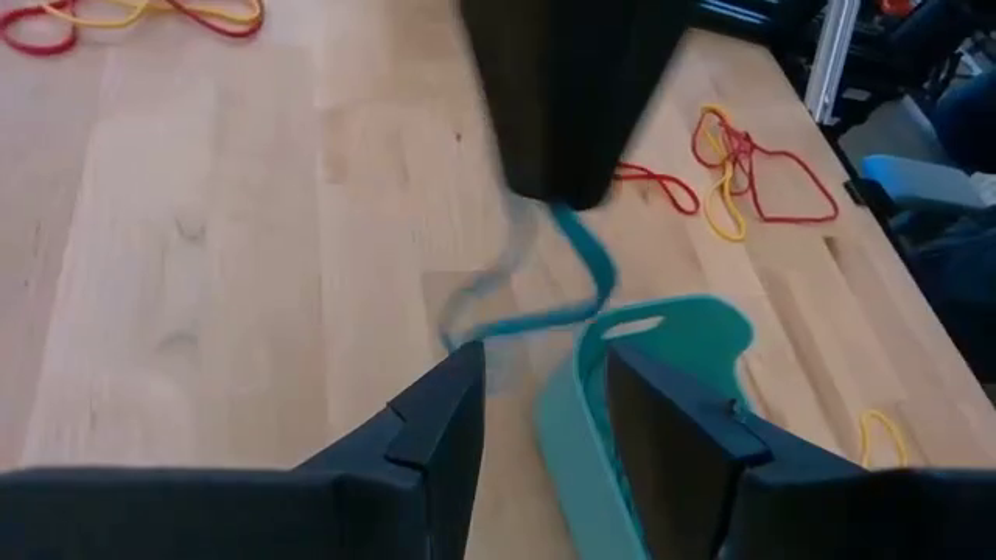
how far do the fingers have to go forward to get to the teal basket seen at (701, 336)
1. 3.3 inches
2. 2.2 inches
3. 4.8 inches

3

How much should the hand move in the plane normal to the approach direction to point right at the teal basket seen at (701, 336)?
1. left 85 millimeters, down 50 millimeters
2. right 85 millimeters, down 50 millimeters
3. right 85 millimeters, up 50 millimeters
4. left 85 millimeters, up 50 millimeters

2

